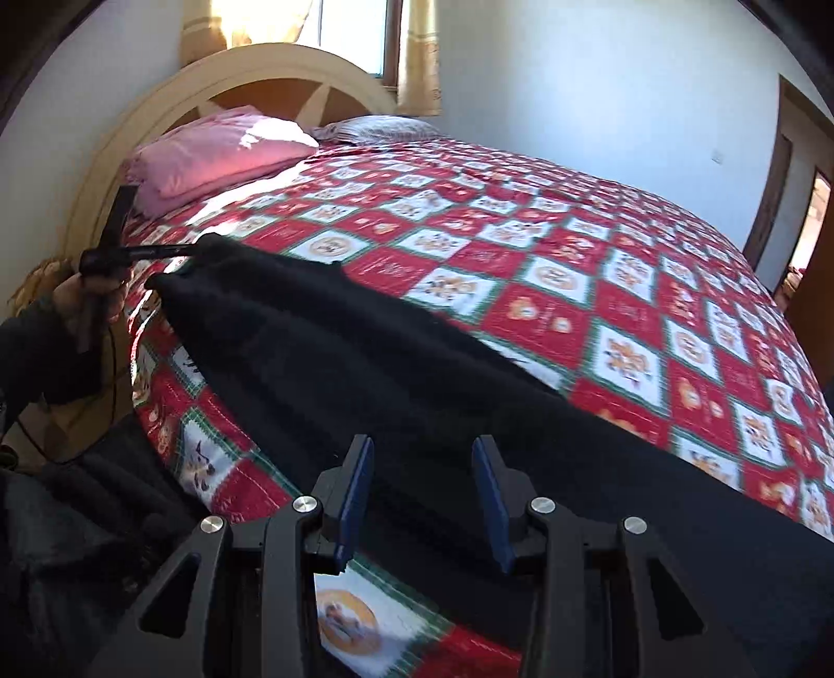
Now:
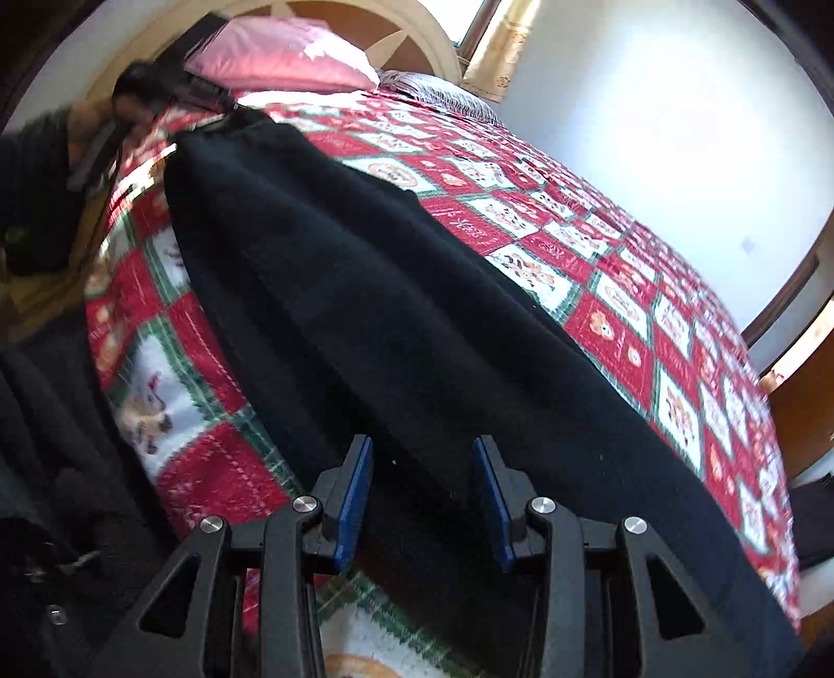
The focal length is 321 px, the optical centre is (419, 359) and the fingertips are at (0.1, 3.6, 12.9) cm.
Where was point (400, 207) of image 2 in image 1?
[330, 283]
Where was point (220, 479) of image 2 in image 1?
[249, 495]
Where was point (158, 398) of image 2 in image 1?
[203, 457]
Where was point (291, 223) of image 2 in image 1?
[257, 325]
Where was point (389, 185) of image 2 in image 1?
[322, 265]
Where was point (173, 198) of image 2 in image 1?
[176, 323]
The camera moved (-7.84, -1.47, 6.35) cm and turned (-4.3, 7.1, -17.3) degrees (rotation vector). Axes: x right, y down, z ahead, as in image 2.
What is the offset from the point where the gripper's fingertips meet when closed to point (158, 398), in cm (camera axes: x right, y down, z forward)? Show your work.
Match in image 1: (203, 457)
Lens distortion: significant, but it mostly cancels in the depth
With the camera's turn undone = (203, 457) rotated by (4.3, -7.1, 17.3) degrees = (125, 360)
Parallax in y = 360 - 398 = -38 px
Pixels from centre = 360 - 359 = 1 px
Depth = (focal length * move down - pixels from centre * move ahead) / parallax = (321 * (-1.47) - 1 * 6.35) / (-38) = (-471.87 - 6.35) / (-38) = -478.22 / (-38) = 12.6 cm
Right of the camera ≈ -13.8 cm
Down from the camera ≈ 2.1 cm
From the fingertips = (right, down, depth) - fingertips = (-13.8, 2.1, 12.6) - (0.1, 3.6, 12.9) = (-13.9, -1.5, -0.3) cm
Would the fingertips close on that exact spot? no
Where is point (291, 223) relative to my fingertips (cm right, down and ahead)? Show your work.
Match in image 1: (257, 325)
Lens distortion: too large to triangulate
Depth ≈ 16.7 cm
Right of the camera ≈ -7.6 cm
Down from the camera ≈ -8.0 cm
From the fingertips = (right, down, depth) - fingertips = (-7.6, -8.0, 16.7) - (0.1, 3.6, 12.9) = (-7.7, -11.6, 3.8) cm
Would the fingertips close on that exact spot? no
